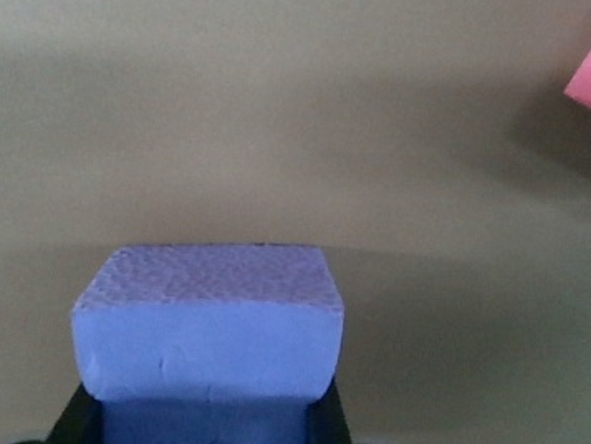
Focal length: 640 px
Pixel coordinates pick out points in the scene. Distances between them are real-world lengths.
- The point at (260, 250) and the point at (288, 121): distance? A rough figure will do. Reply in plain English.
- Taking depth into account, the point at (260, 250) and the point at (288, 121) are 4 centimetres apart.
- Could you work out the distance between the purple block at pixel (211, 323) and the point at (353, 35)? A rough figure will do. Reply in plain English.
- The distance separating the purple block at pixel (211, 323) and the point at (353, 35) is roughly 8 centimetres.
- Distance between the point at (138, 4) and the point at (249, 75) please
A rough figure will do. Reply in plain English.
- The straight-line distance between the point at (138, 4) and the point at (249, 75) is 3 centimetres.
